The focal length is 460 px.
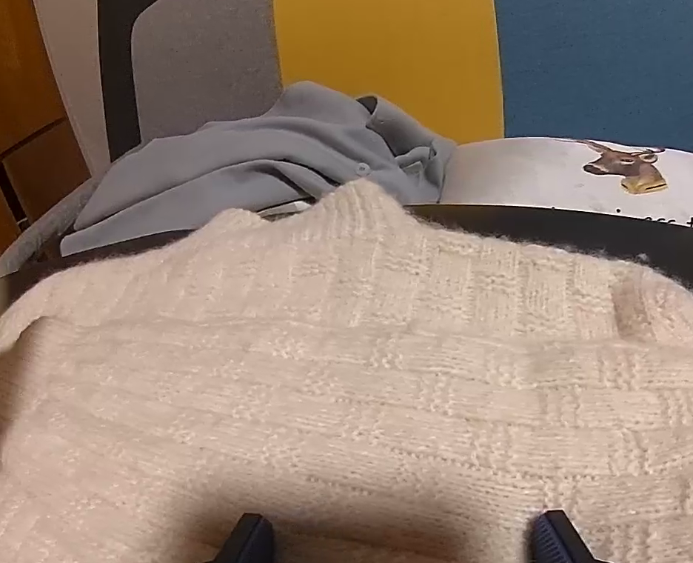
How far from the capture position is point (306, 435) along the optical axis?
0.130 m

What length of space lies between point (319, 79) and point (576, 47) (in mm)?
421

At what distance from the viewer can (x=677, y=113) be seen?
1.892 feet

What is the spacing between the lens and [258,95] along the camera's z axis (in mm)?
798

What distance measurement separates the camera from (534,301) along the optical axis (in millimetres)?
164

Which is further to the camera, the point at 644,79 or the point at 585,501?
the point at 644,79

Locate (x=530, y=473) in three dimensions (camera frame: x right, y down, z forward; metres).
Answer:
(0.048, 0.049, 0.105)

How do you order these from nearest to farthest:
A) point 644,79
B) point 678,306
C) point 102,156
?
point 678,306 < point 644,79 < point 102,156

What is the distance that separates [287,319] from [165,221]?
480mm

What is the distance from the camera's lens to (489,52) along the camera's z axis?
646mm

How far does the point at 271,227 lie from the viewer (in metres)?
0.252

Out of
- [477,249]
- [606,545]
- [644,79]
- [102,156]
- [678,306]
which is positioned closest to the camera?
[606,545]

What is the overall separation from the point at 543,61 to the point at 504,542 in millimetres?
732

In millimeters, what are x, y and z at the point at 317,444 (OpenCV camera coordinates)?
(-9, 47, 127)

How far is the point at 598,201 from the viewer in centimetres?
43.6

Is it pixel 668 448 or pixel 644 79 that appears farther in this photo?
pixel 644 79

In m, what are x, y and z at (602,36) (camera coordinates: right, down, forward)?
(0.378, -0.426, 0.577)

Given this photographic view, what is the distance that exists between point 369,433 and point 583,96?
2.337ft

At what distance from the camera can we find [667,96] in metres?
0.573

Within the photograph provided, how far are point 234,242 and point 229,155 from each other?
42.9cm

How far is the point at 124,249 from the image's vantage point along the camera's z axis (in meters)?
0.364

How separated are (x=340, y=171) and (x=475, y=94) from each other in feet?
0.903

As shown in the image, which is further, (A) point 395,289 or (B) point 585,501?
(A) point 395,289
